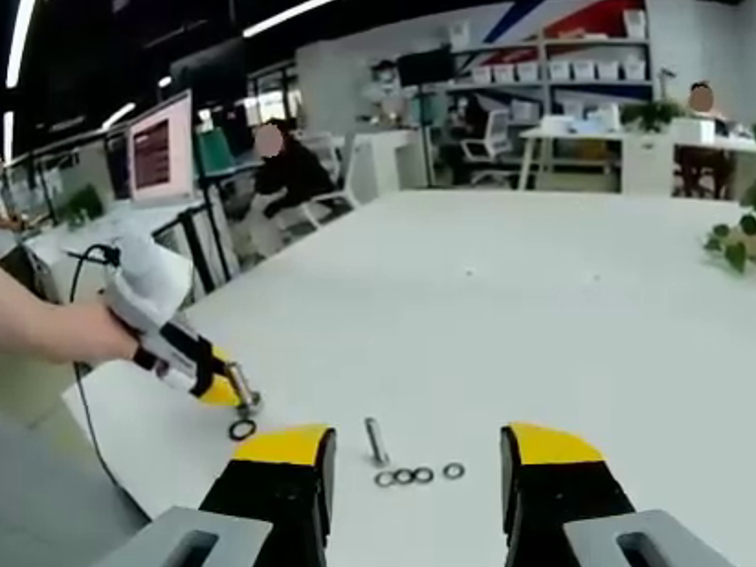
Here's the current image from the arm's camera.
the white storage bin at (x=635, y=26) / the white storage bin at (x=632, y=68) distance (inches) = 24
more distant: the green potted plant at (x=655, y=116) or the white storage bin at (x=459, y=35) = white storage bin
